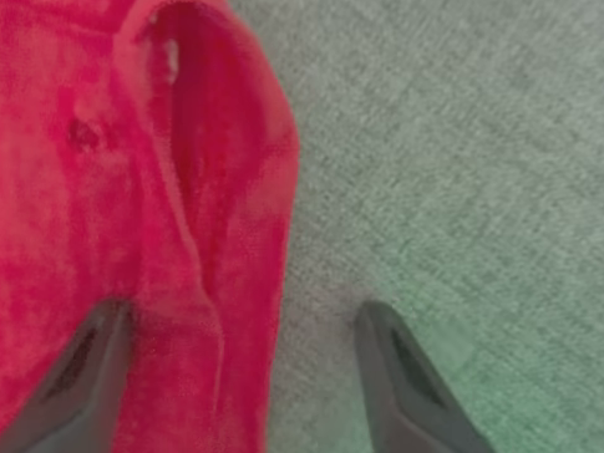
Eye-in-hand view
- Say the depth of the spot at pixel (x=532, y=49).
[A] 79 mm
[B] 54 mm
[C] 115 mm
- C
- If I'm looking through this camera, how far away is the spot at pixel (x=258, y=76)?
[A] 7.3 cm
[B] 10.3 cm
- B
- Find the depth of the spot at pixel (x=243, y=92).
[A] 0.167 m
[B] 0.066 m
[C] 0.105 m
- C
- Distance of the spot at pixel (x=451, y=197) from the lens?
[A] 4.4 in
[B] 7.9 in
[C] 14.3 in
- A
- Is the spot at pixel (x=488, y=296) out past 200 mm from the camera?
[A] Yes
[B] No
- B
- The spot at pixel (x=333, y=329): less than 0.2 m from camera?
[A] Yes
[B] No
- A
